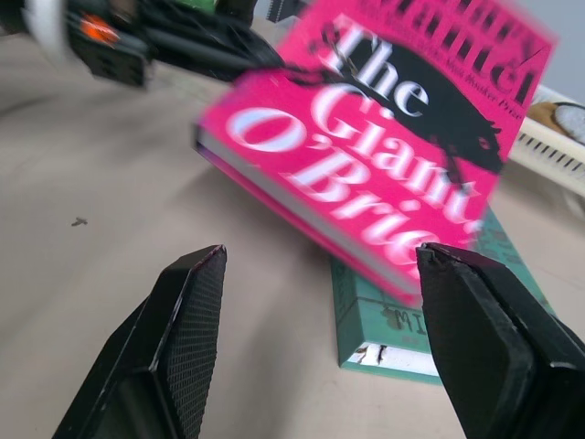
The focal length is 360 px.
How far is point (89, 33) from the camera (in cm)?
17.2
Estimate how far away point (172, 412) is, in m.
0.063
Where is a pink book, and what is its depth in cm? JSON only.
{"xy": [377, 141], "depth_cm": 20.3}
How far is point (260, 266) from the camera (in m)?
0.242
